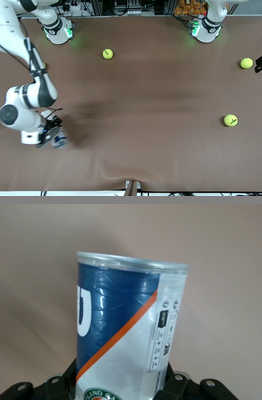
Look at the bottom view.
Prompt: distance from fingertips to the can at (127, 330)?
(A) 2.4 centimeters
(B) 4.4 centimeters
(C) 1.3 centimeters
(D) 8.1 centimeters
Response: D

